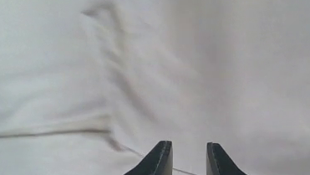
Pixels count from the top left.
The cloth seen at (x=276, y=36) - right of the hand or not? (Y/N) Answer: Y
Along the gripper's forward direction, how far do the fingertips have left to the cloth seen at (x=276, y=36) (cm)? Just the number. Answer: 8.4
